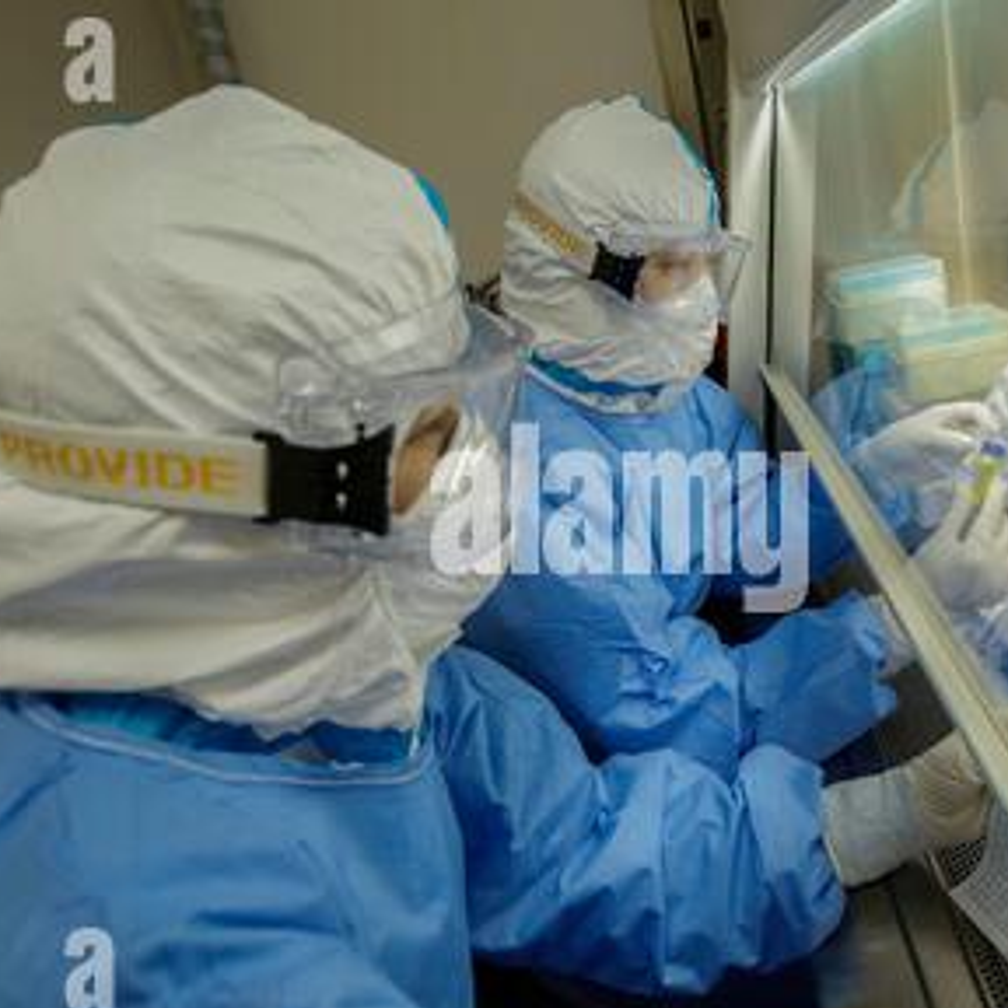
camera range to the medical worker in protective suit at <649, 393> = 1.217 m
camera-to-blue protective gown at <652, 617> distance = 1.054 m
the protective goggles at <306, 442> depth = 0.605 m
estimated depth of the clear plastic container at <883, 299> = 1.127 m
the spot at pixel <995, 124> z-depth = 0.999 m
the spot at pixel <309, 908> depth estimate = 0.611 m
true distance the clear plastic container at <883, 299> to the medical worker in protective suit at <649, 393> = 0.262 m
